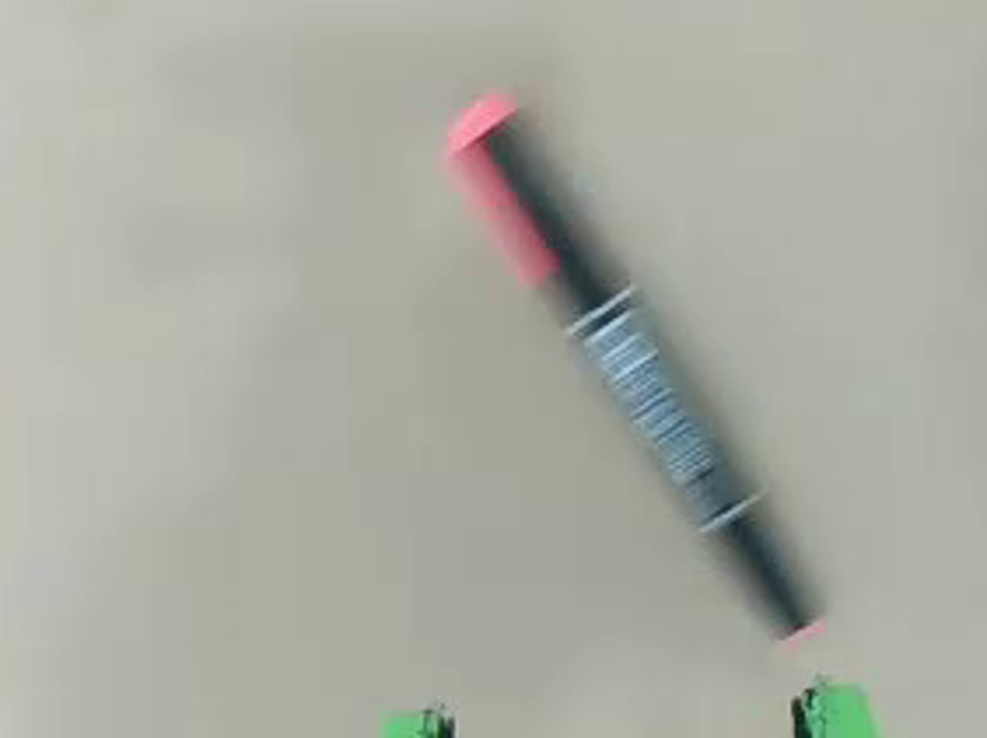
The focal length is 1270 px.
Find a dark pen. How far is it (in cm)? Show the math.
Location: (491, 155)
Endpoints: (468, 113), (802, 634)
Size in the image = √((802 - 468)² + (634 - 113)²) = 619 px
True size ≈ 13.3 cm
Distance = focal length · true size / size in the image = 1270 · 13.3 / 619 = 27.3 cm
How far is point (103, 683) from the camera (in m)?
0.29
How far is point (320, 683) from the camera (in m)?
0.29
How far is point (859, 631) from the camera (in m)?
0.28
